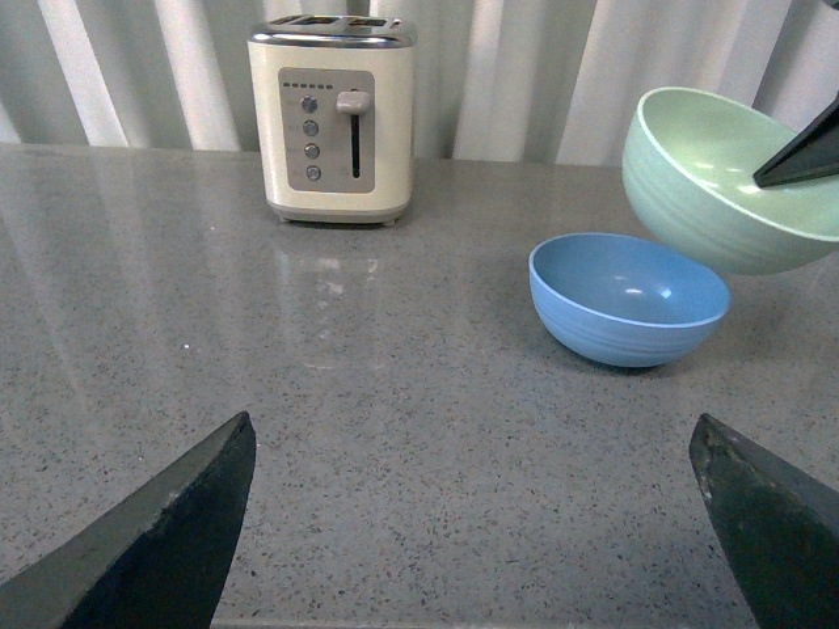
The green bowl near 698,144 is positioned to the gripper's right.
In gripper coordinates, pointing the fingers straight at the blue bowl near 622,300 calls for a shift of 6 inches to the right and 5 inches down.
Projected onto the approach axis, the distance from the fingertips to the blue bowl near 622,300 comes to 11 inches.
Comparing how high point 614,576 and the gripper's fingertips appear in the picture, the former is lower.
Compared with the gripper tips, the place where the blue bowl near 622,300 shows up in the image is higher.
